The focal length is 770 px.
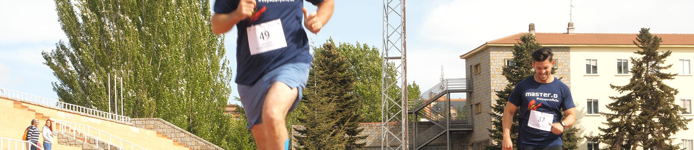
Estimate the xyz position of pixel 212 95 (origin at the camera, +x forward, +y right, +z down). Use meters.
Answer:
(40.78, -7.08, 1.10)

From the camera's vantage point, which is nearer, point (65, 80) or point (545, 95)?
point (545, 95)

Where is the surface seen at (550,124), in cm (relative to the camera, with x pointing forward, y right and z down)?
(775, 204, 49)

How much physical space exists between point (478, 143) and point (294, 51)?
52.8 m

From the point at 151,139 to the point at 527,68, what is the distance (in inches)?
888

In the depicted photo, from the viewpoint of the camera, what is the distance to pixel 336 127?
48.4 meters

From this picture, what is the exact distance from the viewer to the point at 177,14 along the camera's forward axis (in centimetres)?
3947

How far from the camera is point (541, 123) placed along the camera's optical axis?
306 inches

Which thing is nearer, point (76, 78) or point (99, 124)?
point (99, 124)

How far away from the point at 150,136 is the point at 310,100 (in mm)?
15438

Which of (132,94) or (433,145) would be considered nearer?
(132,94)

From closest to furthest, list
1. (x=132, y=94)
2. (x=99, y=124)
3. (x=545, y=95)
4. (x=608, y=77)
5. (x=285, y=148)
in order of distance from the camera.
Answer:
(x=285, y=148) → (x=545, y=95) → (x=99, y=124) → (x=132, y=94) → (x=608, y=77)

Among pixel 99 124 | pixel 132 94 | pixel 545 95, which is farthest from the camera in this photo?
pixel 132 94

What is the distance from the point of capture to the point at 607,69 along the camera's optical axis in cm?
5531

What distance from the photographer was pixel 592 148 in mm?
53344

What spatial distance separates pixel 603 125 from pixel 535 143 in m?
48.5

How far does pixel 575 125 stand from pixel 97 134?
3596 cm

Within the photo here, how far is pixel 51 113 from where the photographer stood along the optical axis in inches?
1115

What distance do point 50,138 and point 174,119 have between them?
18.0 metres

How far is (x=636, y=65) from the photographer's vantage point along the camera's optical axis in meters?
47.2

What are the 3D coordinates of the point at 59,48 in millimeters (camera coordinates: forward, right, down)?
(40812, -15189, -1396)

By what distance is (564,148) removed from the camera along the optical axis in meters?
44.8

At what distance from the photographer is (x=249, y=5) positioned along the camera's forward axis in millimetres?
4141
